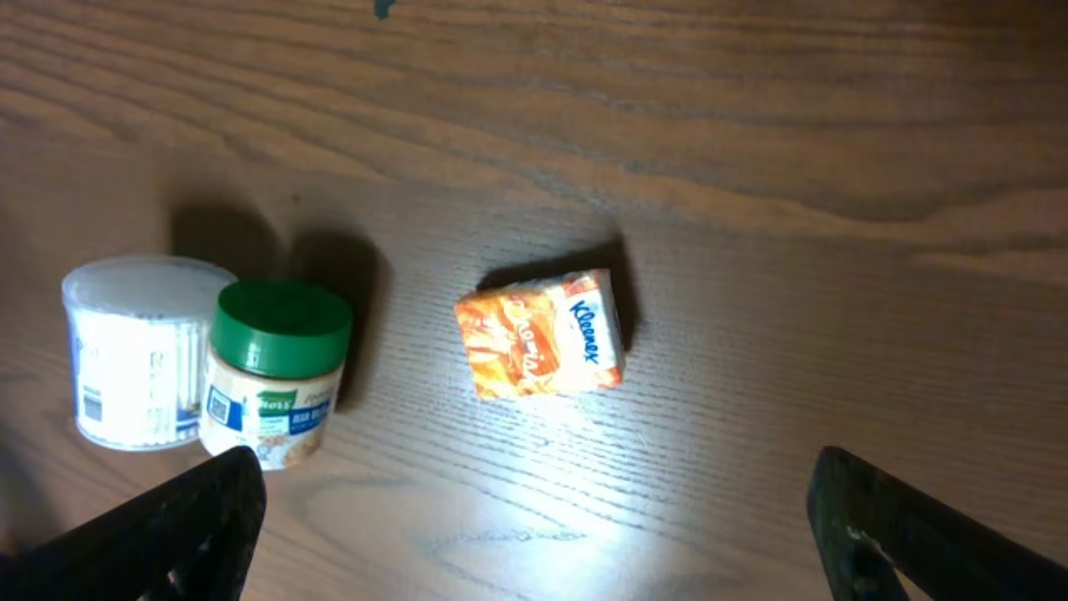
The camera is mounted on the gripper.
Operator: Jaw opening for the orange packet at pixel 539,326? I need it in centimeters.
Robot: About 5.2 centimeters
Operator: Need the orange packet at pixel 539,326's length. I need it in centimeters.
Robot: About 7.3 centimeters
